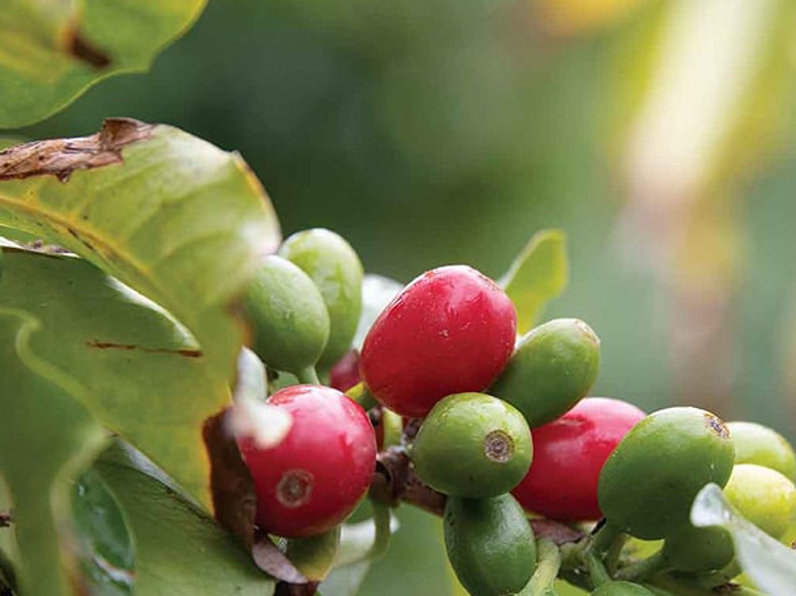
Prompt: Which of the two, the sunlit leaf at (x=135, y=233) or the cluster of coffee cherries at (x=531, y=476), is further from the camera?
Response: the cluster of coffee cherries

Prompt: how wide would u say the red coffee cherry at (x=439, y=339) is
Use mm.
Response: 13 millimetres

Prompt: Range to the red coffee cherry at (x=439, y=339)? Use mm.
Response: 205 millimetres

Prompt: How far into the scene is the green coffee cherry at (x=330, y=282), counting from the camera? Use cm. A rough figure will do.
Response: 22 centimetres

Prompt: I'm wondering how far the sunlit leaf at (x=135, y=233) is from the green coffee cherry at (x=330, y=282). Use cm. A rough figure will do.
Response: 4 centimetres

